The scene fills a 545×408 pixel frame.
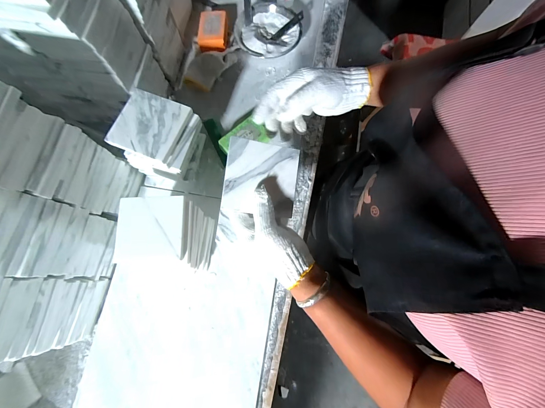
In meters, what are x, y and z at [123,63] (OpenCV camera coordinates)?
(-0.236, -0.223, 0.386)

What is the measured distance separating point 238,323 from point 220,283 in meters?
0.077

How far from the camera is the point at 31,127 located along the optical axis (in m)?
0.282

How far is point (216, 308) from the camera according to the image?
17.50 inches

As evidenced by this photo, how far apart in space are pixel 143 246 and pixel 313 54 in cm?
57.1

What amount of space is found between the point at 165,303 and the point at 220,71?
49.0cm

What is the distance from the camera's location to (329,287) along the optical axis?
0.317 meters

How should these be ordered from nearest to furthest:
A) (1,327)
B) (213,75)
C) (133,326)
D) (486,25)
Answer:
(1,327), (133,326), (213,75), (486,25)

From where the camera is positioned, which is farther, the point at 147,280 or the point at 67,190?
the point at 147,280

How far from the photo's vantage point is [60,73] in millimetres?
397

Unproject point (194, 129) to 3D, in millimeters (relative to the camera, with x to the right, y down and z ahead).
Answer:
(-132, -127, 412)

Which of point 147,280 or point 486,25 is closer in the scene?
point 147,280

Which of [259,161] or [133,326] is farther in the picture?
[133,326]

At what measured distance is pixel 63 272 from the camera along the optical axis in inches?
14.02

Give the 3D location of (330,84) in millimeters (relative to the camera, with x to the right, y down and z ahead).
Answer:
(74, -153, 313)

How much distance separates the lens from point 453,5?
1.325 m

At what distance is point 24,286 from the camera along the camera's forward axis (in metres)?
0.307

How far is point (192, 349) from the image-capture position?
430 mm

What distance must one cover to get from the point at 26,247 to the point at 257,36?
1.841 ft

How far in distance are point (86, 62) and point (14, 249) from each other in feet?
0.903

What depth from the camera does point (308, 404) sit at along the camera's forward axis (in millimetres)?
1085

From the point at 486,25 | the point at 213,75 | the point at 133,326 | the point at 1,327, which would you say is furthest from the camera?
the point at 486,25

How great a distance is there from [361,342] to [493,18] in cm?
147.7
